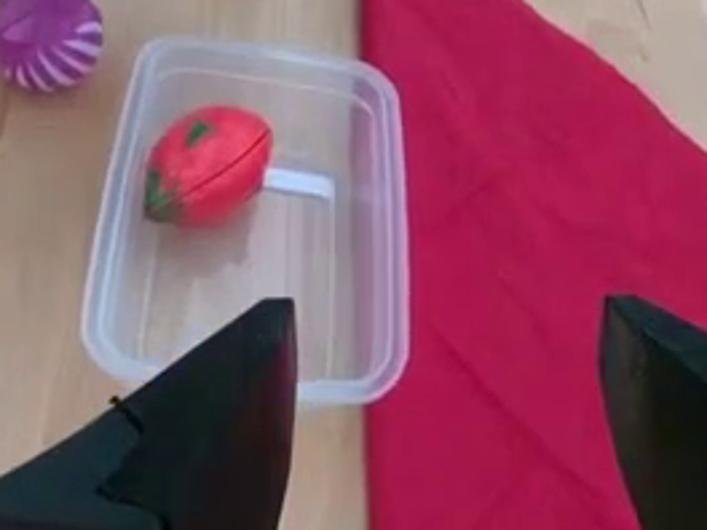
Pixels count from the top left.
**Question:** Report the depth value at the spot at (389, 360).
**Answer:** 337mm.

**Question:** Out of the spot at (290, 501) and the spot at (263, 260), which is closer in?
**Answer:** The spot at (290, 501).

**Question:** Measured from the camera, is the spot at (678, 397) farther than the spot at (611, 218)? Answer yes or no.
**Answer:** No.

